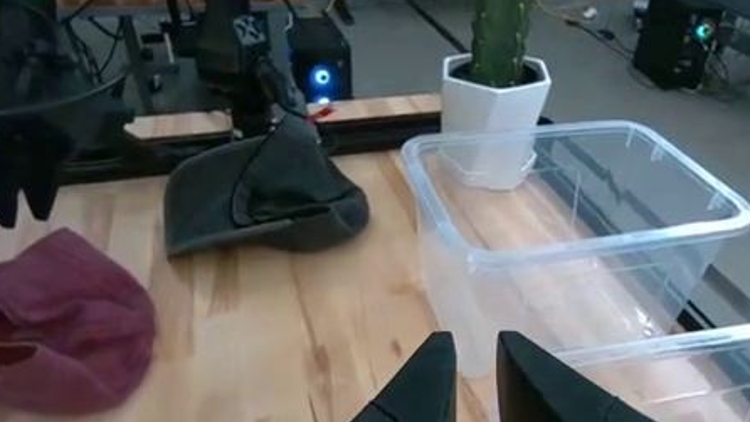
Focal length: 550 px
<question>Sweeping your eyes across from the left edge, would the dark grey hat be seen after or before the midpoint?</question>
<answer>before</answer>
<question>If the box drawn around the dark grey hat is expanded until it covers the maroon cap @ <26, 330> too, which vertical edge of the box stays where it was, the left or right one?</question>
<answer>right</answer>
